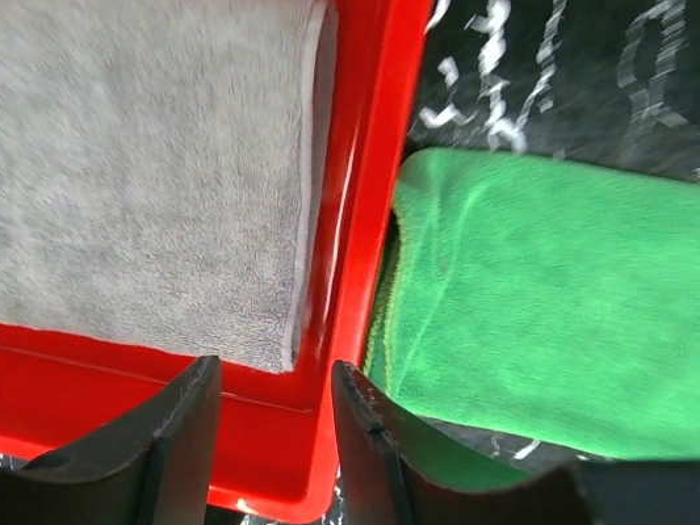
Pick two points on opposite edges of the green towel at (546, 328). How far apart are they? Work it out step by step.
Real size: about 14.4 cm
Edge pixels: (527, 434), (576, 164)
Apparent size = sqrt((576 - 527)^2 + (434 - 164)^2) = 274 px
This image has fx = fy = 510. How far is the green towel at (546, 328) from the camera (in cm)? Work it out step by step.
Distance = focal length * real size / apparent size = 510 * 14.4 / 274 = 26.8 cm
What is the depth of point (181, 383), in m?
0.12
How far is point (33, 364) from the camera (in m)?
0.33
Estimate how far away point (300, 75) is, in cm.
22.3
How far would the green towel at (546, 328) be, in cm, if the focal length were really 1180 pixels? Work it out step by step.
Distance = focal length * real size / apparent size = 1180 * 14.4 / 274 = 62.0 cm
